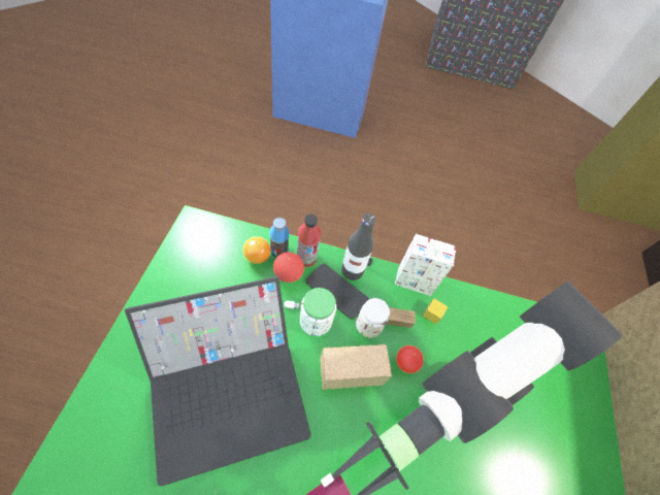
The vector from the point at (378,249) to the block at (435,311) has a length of 0.981 meters.
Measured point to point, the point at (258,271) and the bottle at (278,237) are 0.117 meters apart.
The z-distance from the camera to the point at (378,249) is 1.937 meters.
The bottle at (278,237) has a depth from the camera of 0.969 meters.
